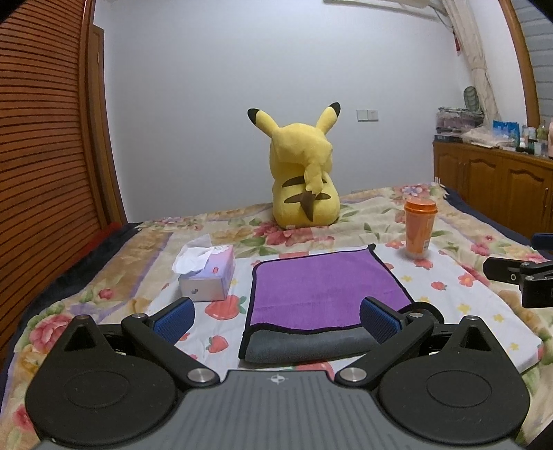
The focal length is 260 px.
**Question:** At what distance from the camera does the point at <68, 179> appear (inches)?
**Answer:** 25.5 in, roughly.

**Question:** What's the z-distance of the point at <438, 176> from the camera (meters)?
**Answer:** Maybe 1.797 m.

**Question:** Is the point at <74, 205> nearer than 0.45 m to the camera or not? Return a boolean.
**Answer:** False

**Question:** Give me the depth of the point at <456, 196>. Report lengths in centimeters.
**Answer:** 100.3 cm or so.

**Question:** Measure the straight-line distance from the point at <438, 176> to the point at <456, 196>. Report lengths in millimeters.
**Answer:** Best guess: 983 mm.

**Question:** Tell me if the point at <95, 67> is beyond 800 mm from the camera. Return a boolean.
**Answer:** True

